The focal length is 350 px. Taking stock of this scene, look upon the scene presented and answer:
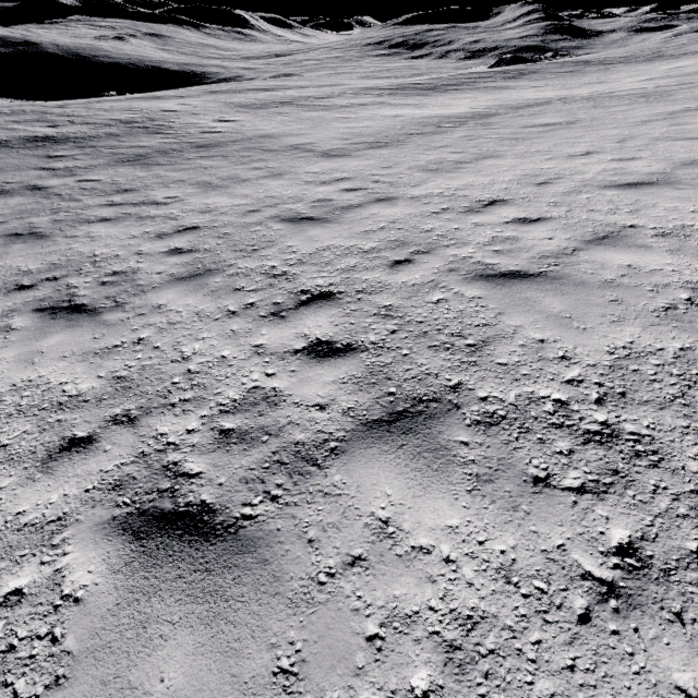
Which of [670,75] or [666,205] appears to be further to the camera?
[670,75]

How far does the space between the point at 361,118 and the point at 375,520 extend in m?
20.2

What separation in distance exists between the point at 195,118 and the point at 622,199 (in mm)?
21191

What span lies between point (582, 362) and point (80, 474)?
4.17 meters

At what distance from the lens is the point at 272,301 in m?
4.46

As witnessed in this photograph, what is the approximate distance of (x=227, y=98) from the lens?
1030 inches

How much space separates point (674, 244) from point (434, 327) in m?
3.38

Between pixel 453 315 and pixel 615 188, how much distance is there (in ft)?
16.1

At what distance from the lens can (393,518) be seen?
2172 millimetres

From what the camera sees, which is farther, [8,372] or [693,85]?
[693,85]

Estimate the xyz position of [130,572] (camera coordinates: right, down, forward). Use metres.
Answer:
(-1.31, 1.34, 2.09)

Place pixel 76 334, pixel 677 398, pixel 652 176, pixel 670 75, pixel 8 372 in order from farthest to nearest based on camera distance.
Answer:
1. pixel 670 75
2. pixel 652 176
3. pixel 76 334
4. pixel 8 372
5. pixel 677 398

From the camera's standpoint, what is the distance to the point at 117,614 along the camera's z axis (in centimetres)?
193

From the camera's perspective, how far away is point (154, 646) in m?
1.80

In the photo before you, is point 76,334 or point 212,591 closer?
point 212,591

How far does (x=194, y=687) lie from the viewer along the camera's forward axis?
166cm

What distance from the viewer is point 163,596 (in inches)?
77.7

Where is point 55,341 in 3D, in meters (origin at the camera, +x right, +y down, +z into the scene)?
(-3.61, -0.09, 4.29)

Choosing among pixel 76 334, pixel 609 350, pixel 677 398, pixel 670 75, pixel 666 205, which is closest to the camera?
pixel 677 398

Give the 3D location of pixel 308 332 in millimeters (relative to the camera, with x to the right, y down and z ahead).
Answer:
(-450, -186, 3840)

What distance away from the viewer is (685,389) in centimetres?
264

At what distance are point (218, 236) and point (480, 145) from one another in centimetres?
847

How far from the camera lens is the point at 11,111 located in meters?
21.2
